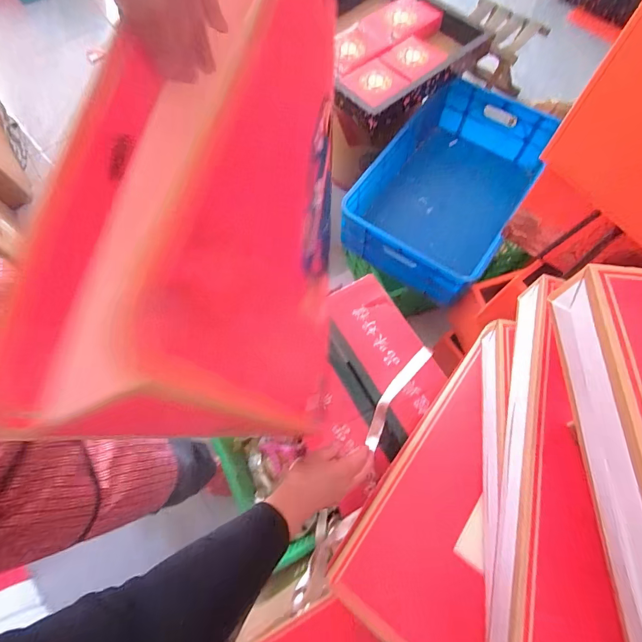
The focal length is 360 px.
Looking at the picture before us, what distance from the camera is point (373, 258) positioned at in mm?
879

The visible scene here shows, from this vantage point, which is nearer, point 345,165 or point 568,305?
point 568,305

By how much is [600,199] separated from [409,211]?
0.567 m

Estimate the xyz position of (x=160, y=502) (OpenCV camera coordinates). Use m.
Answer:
(-0.246, 0.278, 0.554)

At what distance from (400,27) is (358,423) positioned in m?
1.001

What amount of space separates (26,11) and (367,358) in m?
2.422

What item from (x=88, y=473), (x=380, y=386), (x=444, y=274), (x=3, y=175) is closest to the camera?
(x=88, y=473)

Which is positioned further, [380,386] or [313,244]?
[380,386]

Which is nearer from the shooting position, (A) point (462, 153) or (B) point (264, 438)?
(B) point (264, 438)

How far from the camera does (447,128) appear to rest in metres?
1.035

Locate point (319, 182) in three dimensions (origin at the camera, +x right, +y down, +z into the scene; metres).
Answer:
(-0.001, -0.122, 0.318)

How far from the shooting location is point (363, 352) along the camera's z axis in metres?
0.658

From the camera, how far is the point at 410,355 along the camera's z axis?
0.650 metres

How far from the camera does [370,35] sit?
1012 millimetres

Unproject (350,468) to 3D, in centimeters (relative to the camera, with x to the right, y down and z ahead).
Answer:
(3.8, 18.8, 45.9)

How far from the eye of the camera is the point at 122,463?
48.3 centimetres

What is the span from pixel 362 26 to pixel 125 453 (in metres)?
1.186

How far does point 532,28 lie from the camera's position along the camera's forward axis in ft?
4.085

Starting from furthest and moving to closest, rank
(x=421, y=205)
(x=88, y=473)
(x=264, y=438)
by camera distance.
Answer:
(x=421, y=205) → (x=264, y=438) → (x=88, y=473)

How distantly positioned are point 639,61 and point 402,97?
625mm

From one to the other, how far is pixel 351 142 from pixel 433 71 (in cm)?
30.7

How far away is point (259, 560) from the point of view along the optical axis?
331 mm

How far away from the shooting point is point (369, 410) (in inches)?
24.64
